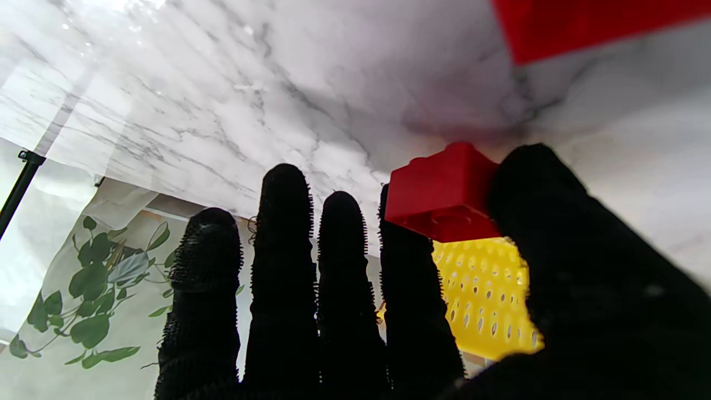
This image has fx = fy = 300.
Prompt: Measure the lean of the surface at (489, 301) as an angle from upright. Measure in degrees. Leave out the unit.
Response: 18

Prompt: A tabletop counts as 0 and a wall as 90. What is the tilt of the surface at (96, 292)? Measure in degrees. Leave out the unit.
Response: 82

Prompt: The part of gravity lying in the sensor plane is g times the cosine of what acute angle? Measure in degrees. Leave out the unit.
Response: 16

